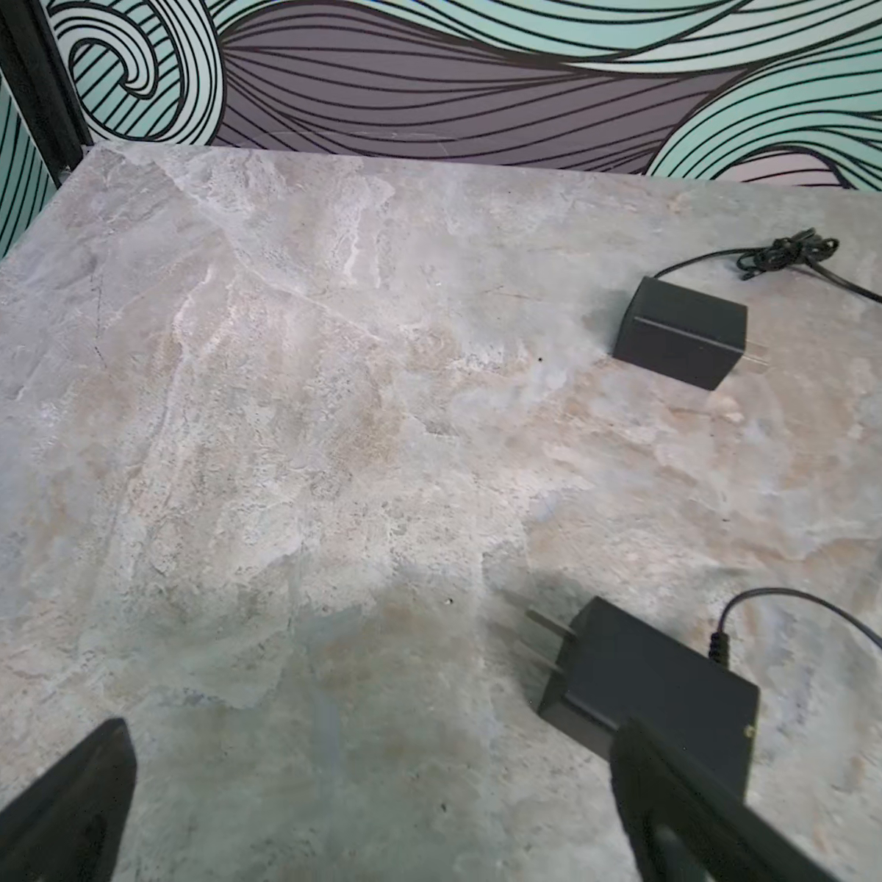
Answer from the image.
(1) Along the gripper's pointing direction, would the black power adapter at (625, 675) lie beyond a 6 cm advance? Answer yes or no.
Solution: No
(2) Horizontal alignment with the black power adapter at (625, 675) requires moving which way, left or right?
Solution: Right
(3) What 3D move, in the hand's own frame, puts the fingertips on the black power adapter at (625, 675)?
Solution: 7.4 cm right, 2.9 cm down, 3.8 cm forward
